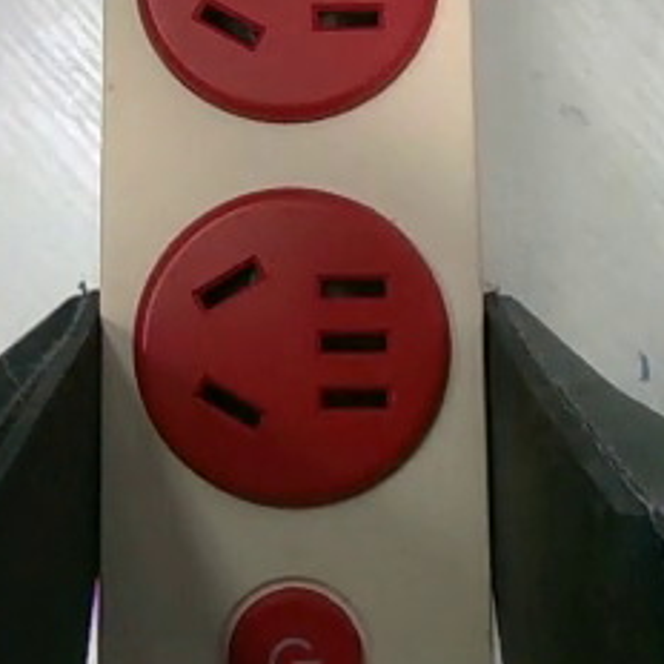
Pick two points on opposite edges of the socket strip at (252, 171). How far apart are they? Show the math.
Actual size ≈ 4.3 cm
Opposite edges: (104, 171), (473, 171)
Size in the image = 473 − 104 = 369 px
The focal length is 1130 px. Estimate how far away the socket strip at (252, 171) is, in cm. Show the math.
Depth = focal length × actual size ÷ size in the image = 1130 × 4.3 ÷ 369 = 13.2 cm
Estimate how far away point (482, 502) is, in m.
0.128
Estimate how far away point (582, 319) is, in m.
0.202
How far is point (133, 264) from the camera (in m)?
0.131
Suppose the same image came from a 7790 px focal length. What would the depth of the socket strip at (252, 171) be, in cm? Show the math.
Depth = focal length × actual size ÷ size in the image = 7790 × 4.3 ÷ 369 = 90.8 cm
